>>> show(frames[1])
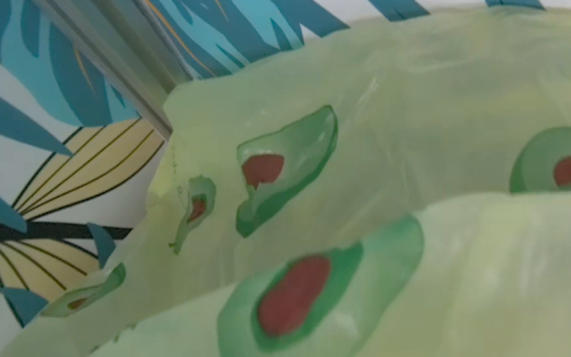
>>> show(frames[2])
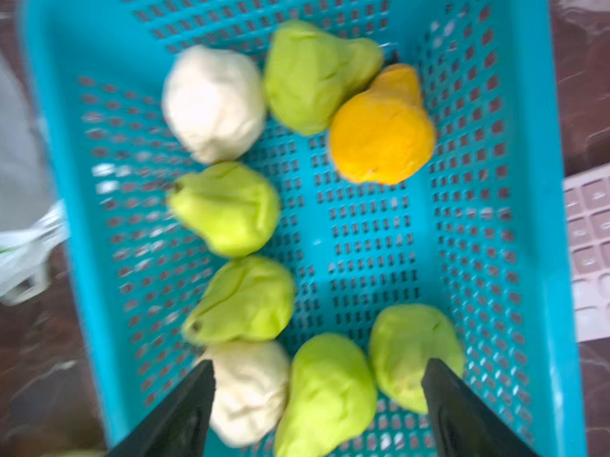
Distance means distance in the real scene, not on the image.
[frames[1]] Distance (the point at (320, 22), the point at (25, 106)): 17 centimetres
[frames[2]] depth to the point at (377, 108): 16 centimetres
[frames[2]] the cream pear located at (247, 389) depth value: 20 centimetres
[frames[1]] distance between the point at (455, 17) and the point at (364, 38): 4 centimetres
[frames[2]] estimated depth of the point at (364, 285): 24 centimetres
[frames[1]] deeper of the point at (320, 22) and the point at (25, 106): the point at (25, 106)
